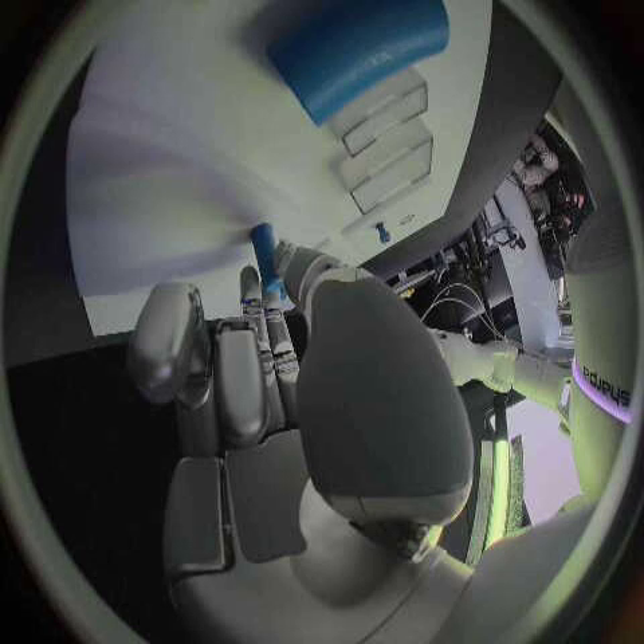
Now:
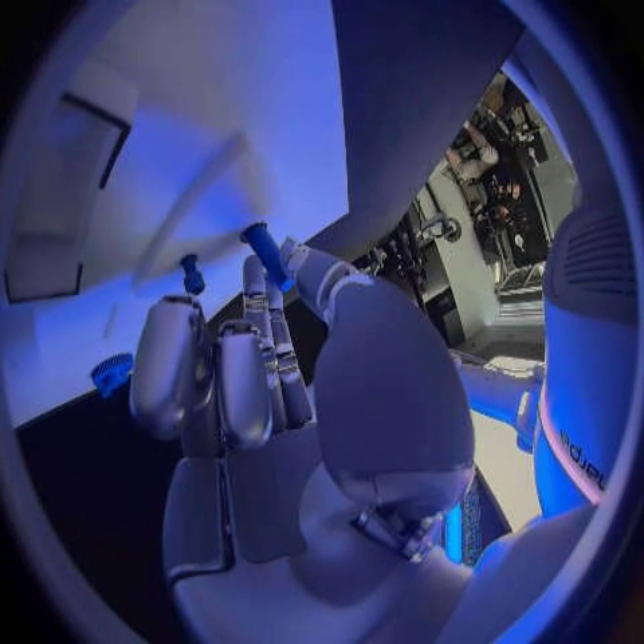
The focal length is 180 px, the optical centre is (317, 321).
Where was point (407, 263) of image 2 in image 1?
[474, 263]
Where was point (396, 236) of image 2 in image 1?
[466, 239]
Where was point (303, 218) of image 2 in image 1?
[423, 215]
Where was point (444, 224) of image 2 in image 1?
[508, 232]
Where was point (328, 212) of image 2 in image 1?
[434, 214]
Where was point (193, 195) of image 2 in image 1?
[403, 193]
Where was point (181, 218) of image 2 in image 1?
[393, 201]
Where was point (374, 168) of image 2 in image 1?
[464, 190]
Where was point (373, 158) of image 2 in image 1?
[464, 185]
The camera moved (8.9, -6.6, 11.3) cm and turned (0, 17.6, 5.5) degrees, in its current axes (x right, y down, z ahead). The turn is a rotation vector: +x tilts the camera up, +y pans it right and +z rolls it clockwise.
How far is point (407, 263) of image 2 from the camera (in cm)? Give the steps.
In image 1: (474, 263)
Lens distortion: too large to triangulate
Depth by eye ≈ 53.3 cm
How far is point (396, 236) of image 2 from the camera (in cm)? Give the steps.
In image 1: (466, 239)
Lens distortion: too large to triangulate
Depth by eye ≈ 52.6 cm
